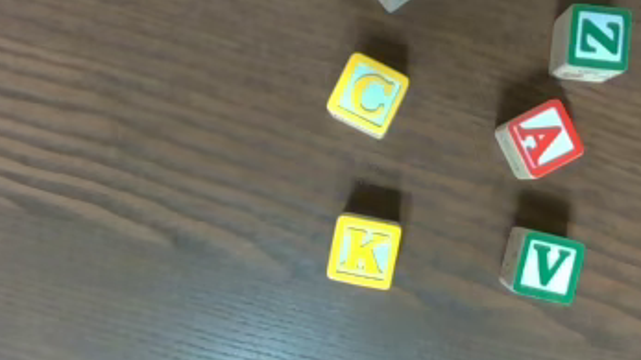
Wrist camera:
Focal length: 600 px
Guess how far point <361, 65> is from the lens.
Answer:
~27.7cm
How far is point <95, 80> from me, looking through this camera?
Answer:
~32.0cm
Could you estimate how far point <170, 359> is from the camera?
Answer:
~31.5cm
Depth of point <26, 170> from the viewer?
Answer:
~32.3cm
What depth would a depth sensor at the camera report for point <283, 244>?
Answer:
~31.1cm
